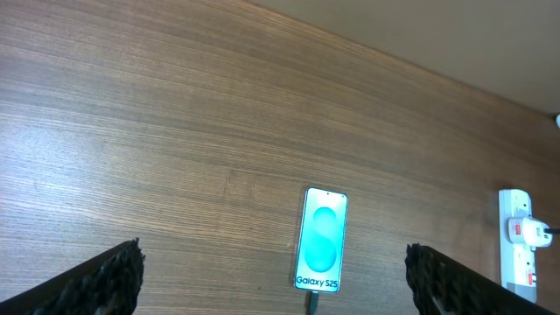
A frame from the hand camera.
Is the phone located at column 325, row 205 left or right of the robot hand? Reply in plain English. For alignment with the phone, the direction of travel is right.
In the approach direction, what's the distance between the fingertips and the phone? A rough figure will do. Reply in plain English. Projected onto the approach axis, the distance from the fingertips to the phone comes to 0.29 m.
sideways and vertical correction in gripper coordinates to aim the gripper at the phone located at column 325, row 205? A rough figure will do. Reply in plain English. To line the gripper up with the phone located at column 325, row 205 in its own frame, it should move 0.07 m to the right and 0.18 m down.
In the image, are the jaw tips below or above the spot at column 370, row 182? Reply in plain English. In the image, the jaw tips are below the spot at column 370, row 182.
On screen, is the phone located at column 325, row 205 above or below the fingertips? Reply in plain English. The phone located at column 325, row 205 appears above the fingertips in the frame.
